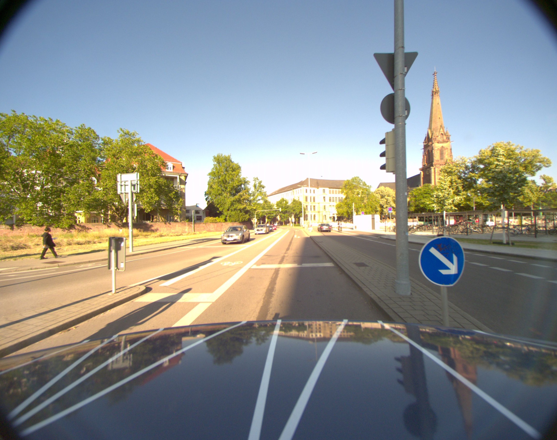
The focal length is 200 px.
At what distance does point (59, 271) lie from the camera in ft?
27.9

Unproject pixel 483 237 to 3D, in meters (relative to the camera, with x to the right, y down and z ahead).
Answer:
(19.75, 1.49, 18.96)

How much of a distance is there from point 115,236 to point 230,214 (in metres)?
29.9

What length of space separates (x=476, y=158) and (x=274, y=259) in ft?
238

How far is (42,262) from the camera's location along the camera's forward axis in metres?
10.0

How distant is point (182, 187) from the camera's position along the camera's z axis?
51680mm

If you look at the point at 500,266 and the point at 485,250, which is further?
the point at 485,250

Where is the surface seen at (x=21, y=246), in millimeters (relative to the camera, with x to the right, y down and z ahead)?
(-17454, 1649, 13219)

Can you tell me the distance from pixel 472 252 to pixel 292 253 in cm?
885

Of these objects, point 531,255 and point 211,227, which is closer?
point 531,255

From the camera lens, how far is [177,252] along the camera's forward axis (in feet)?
45.2

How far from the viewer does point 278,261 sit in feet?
28.8

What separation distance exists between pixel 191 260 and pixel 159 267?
1651mm

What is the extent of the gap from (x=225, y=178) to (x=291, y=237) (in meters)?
38.8

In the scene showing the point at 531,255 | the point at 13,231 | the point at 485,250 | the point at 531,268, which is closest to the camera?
the point at 531,268

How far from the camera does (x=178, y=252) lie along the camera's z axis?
45.3ft

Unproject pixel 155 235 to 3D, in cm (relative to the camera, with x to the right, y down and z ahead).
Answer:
(-1570, 170, 2472)

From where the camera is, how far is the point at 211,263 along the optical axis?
884cm

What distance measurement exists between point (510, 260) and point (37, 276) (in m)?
19.0

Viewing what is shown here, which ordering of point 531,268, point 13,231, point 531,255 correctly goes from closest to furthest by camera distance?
point 531,268 → point 531,255 → point 13,231

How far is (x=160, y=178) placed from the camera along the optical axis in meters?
35.3

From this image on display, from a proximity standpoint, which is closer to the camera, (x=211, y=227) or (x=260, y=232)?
(x=260, y=232)

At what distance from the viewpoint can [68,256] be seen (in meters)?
11.2
